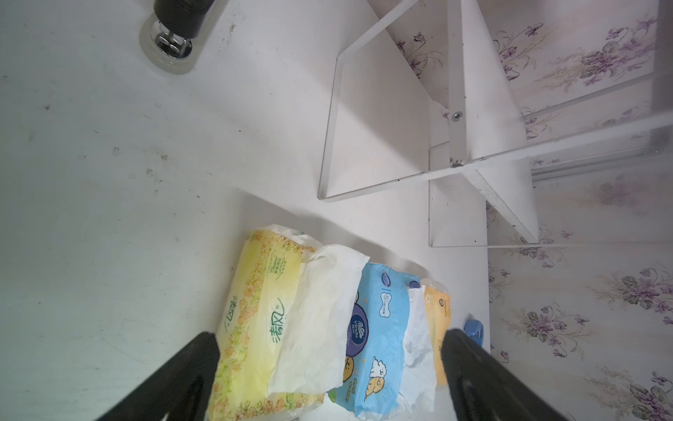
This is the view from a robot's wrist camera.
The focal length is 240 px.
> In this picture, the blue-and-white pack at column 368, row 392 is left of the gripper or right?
right
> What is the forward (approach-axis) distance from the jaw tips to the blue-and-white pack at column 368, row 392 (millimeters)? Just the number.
67
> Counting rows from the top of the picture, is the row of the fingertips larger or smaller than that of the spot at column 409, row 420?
smaller
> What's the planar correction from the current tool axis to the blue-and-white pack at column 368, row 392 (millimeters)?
35 right, then 167 down
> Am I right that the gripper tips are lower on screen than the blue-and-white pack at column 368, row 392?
no
